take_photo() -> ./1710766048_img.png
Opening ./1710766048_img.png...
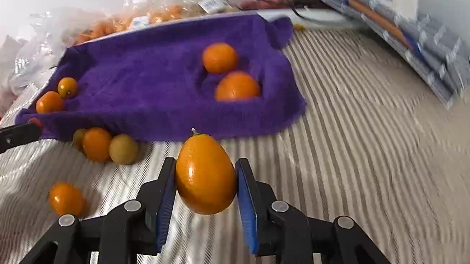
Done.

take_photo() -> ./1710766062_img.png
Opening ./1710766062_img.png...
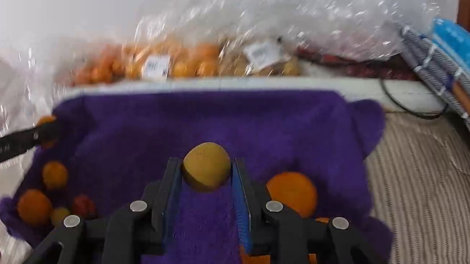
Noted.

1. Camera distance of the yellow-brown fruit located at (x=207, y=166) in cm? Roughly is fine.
About 11cm
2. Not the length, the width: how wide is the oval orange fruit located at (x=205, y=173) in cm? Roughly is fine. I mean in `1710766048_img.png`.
About 3cm
